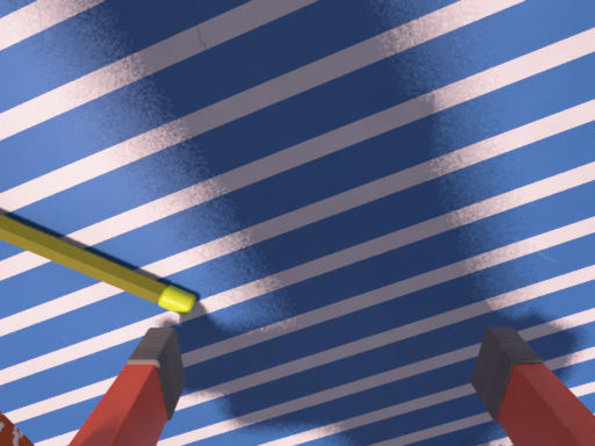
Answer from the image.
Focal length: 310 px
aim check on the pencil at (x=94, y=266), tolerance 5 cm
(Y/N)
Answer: N.
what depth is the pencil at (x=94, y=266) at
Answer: About 11 cm.
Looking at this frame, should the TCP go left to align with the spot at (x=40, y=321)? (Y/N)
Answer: Y.
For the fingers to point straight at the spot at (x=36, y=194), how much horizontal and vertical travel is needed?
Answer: Left 10 cm, up 5 cm.
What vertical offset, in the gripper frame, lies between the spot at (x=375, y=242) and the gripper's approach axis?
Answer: Up 3 cm.
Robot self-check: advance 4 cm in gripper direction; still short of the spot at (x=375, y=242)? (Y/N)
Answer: N.
